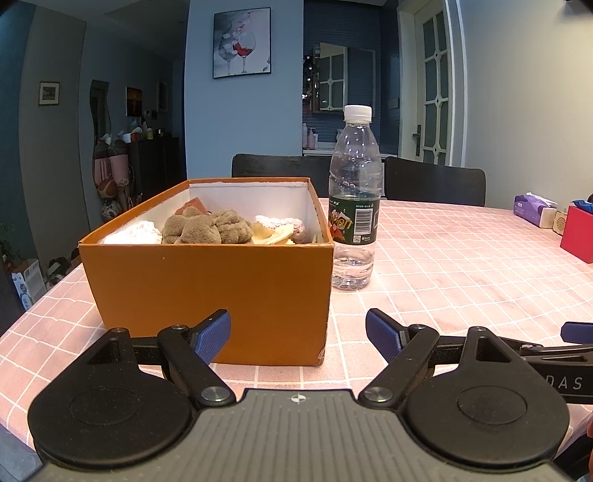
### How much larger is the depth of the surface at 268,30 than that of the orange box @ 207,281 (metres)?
Roughly 1.3 metres.

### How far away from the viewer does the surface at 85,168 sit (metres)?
The depth is 1.9 metres.

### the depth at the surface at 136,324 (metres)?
Roughly 0.2 metres.

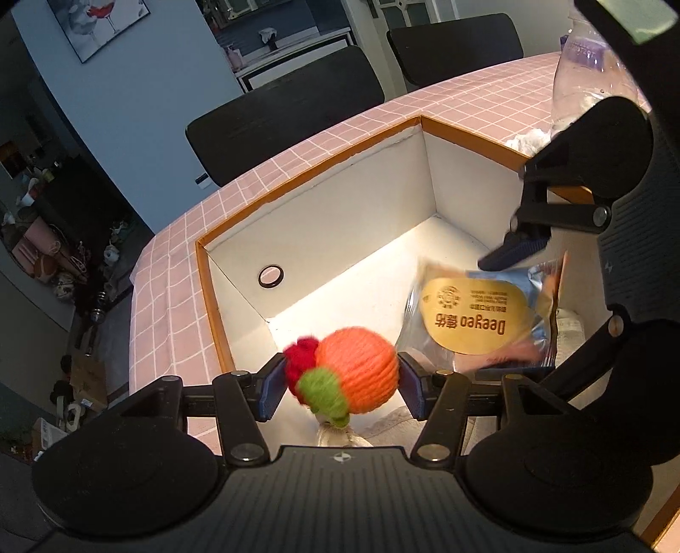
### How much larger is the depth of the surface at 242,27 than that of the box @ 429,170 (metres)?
Roughly 1.3 metres.

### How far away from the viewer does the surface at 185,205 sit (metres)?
The depth is 1.7 metres.

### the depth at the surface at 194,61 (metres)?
Roughly 1.2 metres.

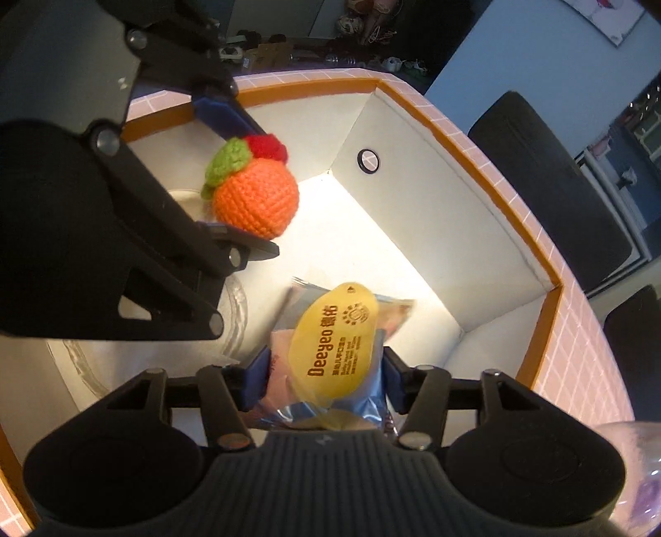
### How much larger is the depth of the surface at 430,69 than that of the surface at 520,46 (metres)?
Roughly 1.5 metres.

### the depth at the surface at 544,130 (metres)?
Roughly 0.4 metres.

